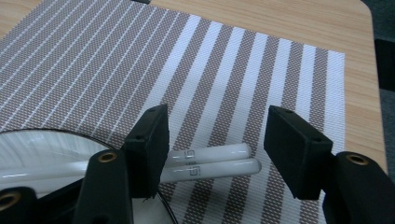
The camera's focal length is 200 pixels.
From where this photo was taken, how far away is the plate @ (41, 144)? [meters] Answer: 0.112m
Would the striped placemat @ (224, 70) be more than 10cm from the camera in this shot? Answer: yes
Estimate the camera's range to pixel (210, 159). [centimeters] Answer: 11.9cm
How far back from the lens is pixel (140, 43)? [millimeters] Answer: 185mm
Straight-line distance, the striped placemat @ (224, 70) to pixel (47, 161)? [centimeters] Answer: 13.9cm
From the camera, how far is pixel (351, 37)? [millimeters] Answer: 194mm
